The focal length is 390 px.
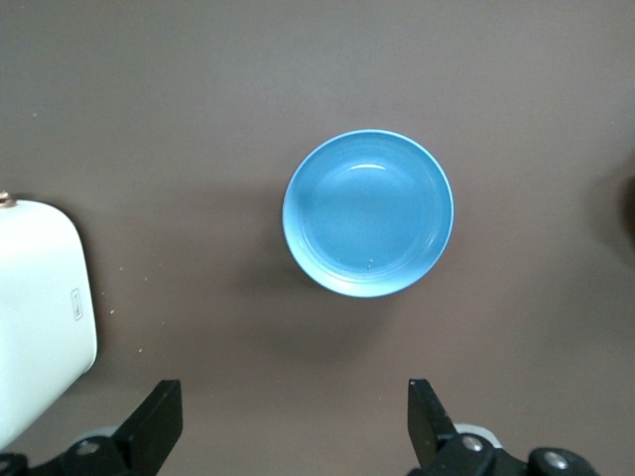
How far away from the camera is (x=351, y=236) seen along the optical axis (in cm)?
47.3

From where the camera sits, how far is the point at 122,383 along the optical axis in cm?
52.8

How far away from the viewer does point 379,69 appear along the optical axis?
427mm

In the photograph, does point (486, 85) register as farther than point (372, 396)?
No

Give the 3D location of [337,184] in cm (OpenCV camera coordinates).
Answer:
(2.0, -6.8, 45.5)

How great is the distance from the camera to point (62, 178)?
0.450 metres

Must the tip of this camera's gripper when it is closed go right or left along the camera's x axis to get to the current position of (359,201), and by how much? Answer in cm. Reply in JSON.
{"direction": "right", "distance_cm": 5.7}

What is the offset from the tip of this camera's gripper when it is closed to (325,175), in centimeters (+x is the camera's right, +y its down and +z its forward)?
(1.6, -14.0, 28.4)

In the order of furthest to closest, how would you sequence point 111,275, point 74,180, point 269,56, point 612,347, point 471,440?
point 612,347 → point 111,275 → point 74,180 → point 269,56 → point 471,440

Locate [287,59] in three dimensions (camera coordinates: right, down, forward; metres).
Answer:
(-0.037, -0.201, 0.422)

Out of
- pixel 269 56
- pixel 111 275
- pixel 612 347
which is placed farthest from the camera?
pixel 612 347

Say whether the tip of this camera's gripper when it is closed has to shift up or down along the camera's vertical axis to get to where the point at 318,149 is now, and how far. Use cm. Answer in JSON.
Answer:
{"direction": "up", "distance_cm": 16.5}

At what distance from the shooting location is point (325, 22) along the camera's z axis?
41.3 cm

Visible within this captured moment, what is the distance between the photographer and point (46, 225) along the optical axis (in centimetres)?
41.4

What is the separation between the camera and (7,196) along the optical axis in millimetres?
417

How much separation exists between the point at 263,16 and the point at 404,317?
0.398m

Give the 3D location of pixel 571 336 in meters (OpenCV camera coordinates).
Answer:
(0.346, 0.130, 0.525)

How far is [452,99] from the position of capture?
1.434 ft

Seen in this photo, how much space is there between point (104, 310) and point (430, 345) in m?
0.435

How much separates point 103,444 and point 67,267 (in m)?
0.397

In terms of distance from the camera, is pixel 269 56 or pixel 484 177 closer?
pixel 269 56

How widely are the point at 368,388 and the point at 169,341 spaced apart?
28.1 centimetres

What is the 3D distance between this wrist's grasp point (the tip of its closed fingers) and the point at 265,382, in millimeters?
398

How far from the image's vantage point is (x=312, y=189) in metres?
0.451

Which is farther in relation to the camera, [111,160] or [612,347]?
[612,347]

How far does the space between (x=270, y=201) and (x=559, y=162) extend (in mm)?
351

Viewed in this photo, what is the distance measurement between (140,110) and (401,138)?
0.295 meters
